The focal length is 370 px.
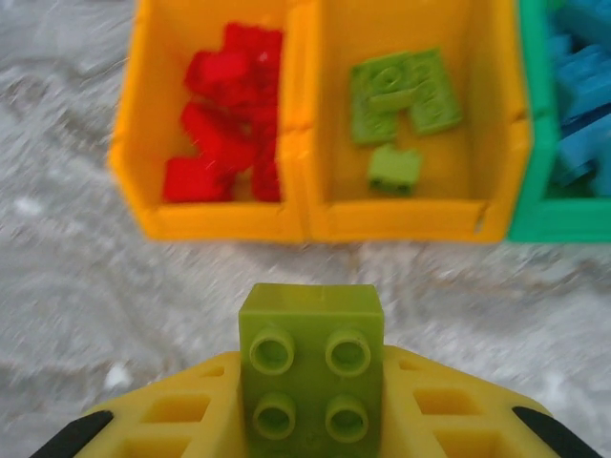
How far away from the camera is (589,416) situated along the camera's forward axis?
22.1 centimetres

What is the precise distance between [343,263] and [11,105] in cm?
36.4

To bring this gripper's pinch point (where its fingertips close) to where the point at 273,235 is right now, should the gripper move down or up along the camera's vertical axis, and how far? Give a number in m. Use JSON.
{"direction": "up", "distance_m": 0.032}

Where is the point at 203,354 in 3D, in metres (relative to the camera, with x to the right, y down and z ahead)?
(-0.076, 0.092, 0.273)

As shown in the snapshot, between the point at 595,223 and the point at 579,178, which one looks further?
the point at 579,178

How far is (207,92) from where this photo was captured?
0.29m

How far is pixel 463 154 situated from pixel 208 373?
0.805 feet

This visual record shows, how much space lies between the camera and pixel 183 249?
29.5 cm

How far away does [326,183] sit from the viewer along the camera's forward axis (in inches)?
9.77

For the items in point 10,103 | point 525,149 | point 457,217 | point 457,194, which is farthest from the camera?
point 10,103

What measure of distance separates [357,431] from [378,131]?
23.1cm

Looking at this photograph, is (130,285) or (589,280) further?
(130,285)

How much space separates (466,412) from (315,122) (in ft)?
0.58

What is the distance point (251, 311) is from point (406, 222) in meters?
0.17

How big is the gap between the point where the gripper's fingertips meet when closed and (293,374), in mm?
15

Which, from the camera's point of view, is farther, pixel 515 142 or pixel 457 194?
pixel 457 194

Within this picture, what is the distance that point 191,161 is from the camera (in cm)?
27.2

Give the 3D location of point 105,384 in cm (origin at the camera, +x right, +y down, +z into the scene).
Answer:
(-15.4, 11.8, 28.2)

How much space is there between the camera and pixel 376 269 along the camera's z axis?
264mm

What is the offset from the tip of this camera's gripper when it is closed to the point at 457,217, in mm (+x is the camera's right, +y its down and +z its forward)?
(88, -43, 127)

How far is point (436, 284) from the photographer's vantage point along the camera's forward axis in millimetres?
254

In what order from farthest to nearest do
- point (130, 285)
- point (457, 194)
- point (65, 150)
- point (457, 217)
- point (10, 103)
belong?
point (10, 103)
point (65, 150)
point (130, 285)
point (457, 194)
point (457, 217)

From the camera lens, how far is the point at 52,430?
28.1cm

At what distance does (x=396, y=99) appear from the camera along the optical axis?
26.1 cm

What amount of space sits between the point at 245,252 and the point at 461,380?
0.23 m

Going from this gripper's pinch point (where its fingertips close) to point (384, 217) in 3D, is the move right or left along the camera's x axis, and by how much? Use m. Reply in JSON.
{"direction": "right", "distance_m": 0.046}

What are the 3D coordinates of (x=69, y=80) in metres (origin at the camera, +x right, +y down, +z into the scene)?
(-0.231, -0.145, 0.359)
